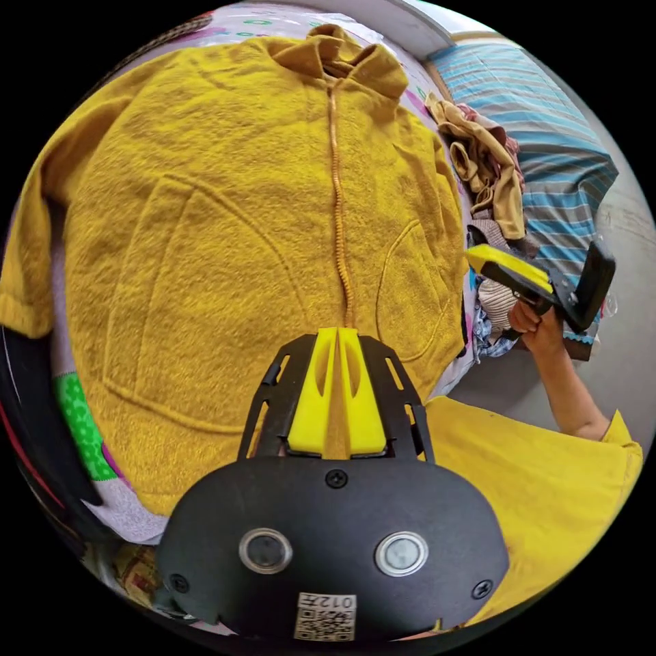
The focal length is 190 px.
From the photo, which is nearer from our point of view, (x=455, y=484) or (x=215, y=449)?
(x=455, y=484)

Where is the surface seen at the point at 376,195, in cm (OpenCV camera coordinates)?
(6.3, -19.2, 22.5)

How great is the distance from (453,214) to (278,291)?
38.4 cm

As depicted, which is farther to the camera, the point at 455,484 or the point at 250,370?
the point at 250,370

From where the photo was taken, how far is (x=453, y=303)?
35.7 cm

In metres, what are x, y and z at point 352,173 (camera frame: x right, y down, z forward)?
(0.028, -0.204, 0.197)

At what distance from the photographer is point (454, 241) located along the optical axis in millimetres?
320

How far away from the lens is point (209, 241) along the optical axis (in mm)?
130

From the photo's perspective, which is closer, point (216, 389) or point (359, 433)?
point (359, 433)

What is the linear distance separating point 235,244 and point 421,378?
36.6 centimetres

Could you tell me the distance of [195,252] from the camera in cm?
12.5

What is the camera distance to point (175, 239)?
0.111 meters

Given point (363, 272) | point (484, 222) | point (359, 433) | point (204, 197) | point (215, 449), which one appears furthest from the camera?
point (484, 222)

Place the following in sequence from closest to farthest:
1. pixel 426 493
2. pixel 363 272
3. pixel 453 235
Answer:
pixel 426 493 < pixel 363 272 < pixel 453 235

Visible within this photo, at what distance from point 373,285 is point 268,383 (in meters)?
0.195

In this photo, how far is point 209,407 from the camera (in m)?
0.146

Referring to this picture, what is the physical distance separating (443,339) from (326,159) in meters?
0.374

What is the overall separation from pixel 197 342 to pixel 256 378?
6.3 cm

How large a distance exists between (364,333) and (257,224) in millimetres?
171

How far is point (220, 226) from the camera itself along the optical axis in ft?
0.435

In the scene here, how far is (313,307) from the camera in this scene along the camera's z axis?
7.73 inches

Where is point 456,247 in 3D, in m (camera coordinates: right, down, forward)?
(0.255, -0.174, 0.322)

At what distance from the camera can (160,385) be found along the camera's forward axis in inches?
4.67
